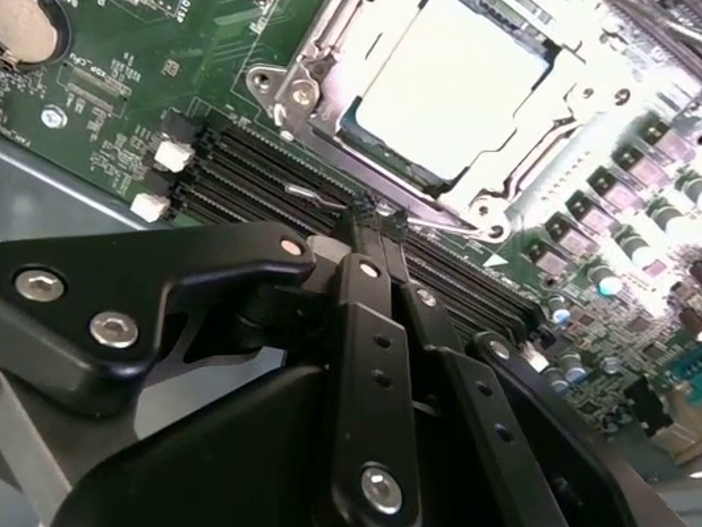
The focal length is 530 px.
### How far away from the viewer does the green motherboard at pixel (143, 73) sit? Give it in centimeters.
15.8

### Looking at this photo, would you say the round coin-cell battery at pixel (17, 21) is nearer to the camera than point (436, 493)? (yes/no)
No

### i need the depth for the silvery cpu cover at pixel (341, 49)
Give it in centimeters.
14.9

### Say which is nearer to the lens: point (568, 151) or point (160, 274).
point (160, 274)

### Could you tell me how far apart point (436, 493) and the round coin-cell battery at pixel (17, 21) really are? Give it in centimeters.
16.3

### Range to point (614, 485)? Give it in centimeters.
8.8

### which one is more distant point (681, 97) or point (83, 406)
point (681, 97)

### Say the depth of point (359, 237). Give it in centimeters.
14.0

